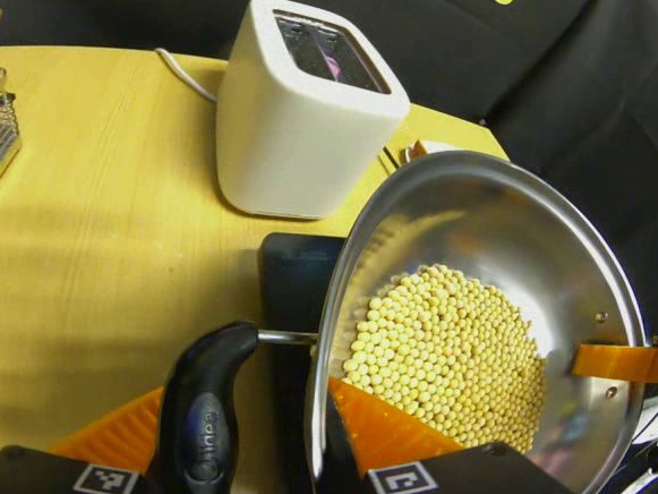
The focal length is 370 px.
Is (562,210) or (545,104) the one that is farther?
(545,104)

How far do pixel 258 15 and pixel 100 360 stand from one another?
36.0 cm

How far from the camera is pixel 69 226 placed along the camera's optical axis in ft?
0.842

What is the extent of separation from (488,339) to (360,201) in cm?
24.9

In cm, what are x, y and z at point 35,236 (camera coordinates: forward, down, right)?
(23.5, -0.5, -24.2)

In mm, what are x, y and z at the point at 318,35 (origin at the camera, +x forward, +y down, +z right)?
(328, -251, -1)

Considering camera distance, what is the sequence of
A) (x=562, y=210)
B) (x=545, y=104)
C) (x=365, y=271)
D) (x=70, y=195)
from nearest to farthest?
(x=365, y=271), (x=562, y=210), (x=70, y=195), (x=545, y=104)

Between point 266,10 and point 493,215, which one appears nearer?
point 493,215

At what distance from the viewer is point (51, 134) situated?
0.289 metres

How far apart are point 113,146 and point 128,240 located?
0.429 ft

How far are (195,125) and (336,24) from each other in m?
0.214

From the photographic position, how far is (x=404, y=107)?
0.878 ft

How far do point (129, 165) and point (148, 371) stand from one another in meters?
0.226

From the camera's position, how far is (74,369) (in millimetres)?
202

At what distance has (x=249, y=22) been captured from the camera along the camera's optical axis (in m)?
0.275

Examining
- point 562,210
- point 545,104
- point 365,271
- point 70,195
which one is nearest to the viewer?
point 365,271

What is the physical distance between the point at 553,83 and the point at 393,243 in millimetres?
984

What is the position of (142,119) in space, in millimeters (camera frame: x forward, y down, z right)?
(357, -165, -210)

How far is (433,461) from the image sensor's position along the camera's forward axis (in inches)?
2.90

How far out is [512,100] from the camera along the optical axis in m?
0.901

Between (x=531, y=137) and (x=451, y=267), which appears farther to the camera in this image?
(x=531, y=137)

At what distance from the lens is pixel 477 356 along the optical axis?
216 millimetres

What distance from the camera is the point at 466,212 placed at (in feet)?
0.763
